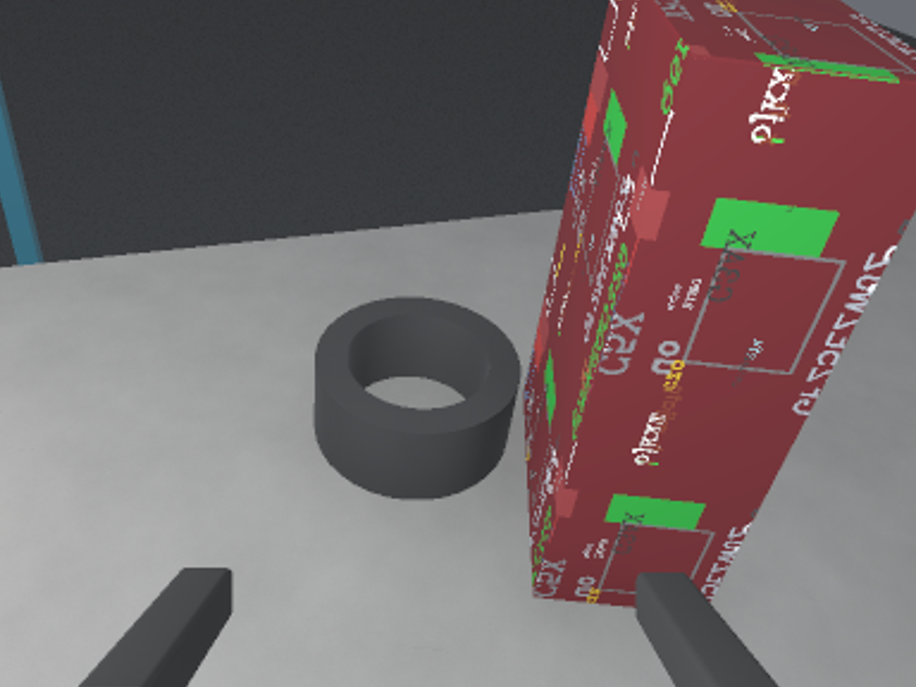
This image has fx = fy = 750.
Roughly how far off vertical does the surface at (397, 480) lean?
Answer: 0°
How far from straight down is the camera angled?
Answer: 51°
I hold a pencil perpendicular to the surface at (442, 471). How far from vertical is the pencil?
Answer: 90°
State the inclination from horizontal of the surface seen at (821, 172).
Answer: 90°
